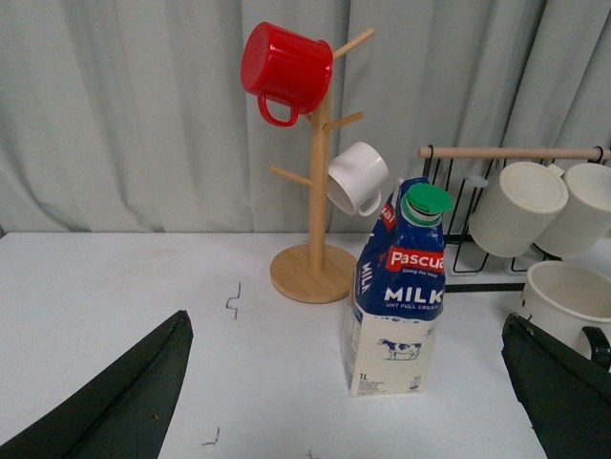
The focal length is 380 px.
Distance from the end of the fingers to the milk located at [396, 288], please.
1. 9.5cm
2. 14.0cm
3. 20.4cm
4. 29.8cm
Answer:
3. 20.4cm
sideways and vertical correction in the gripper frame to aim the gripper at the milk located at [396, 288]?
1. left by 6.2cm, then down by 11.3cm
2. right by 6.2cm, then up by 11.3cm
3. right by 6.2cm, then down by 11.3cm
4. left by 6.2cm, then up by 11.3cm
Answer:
3. right by 6.2cm, then down by 11.3cm
